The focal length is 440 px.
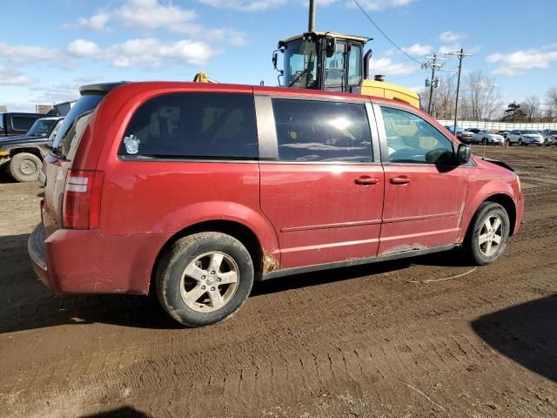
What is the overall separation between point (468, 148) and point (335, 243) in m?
1.85

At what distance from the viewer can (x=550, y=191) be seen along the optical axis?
1112 centimetres

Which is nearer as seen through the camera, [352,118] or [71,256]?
[71,256]

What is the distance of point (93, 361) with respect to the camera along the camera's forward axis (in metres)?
3.06

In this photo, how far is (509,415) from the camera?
2.53 m

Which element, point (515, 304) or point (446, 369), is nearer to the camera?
point (446, 369)

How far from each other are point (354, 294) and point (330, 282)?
389 millimetres

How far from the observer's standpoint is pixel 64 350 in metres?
3.21

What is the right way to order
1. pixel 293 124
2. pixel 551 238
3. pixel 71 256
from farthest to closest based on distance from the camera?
pixel 551 238 → pixel 293 124 → pixel 71 256

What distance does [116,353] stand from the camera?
3.18m

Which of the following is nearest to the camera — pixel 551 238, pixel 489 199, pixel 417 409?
pixel 417 409

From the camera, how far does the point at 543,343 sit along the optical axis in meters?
3.33

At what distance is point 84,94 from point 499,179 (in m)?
4.49

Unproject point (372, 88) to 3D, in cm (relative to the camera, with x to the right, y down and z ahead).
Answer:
(213, -271, 982)

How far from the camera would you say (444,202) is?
181 inches

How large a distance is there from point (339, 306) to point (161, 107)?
2.30m

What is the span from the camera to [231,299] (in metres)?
3.63

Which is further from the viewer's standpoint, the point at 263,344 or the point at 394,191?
the point at 394,191

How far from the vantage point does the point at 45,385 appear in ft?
9.14

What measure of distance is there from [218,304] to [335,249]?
1194 mm

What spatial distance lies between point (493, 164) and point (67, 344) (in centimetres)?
488

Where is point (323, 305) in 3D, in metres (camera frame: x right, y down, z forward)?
(0.41, 0.89, 4.02)

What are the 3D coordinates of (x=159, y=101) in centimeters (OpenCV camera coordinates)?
(-90, -82, 331)
